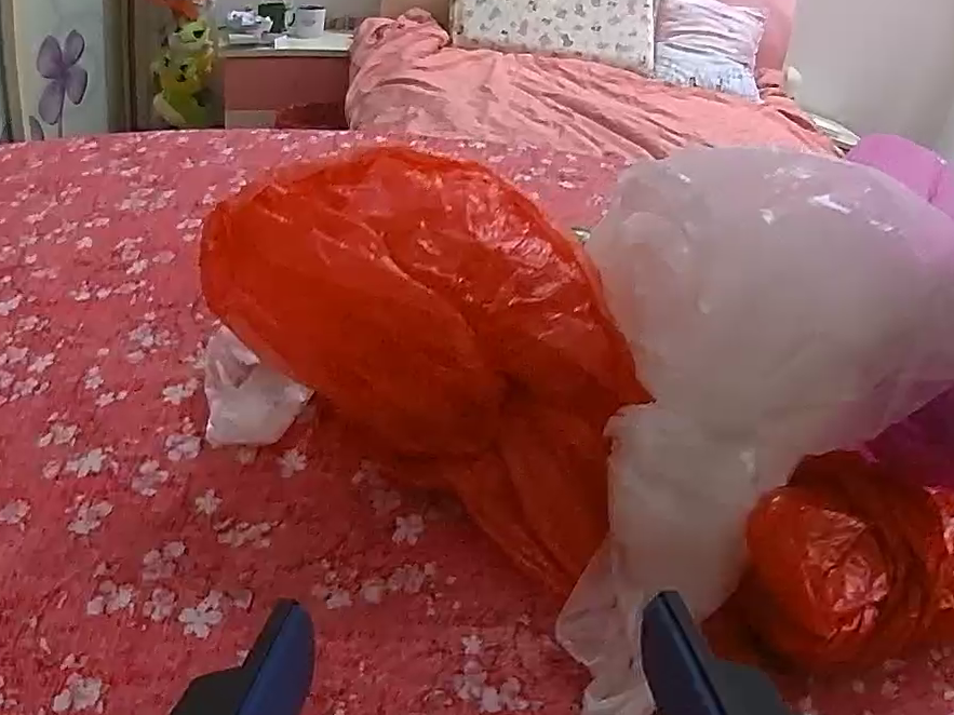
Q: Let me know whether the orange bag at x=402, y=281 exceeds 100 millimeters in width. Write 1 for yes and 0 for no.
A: 0
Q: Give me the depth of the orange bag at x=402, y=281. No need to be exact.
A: 16 centimeters
